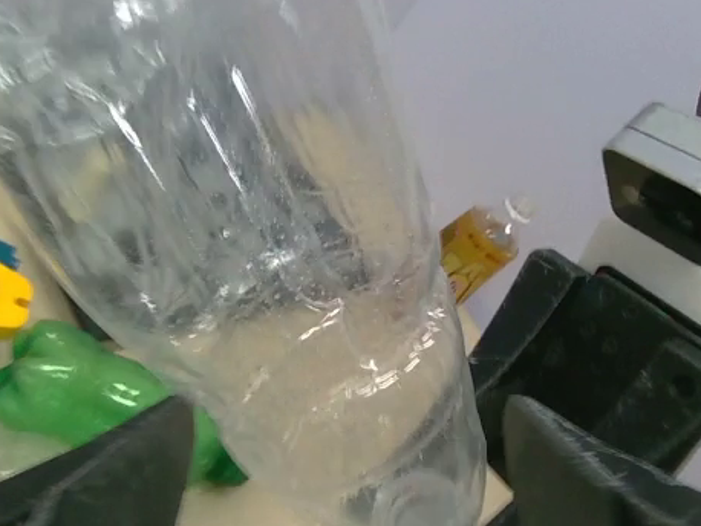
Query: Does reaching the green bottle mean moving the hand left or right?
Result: Left
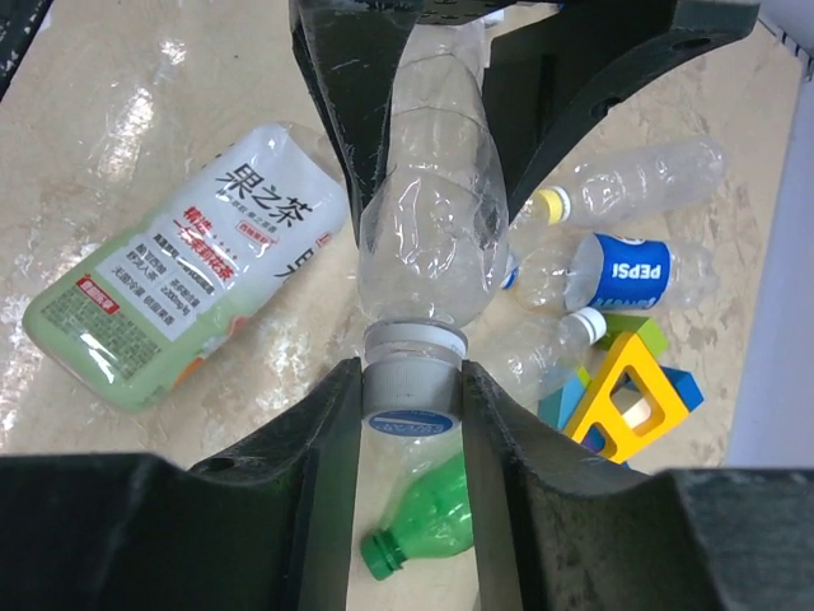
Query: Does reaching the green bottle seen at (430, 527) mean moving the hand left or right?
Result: Right
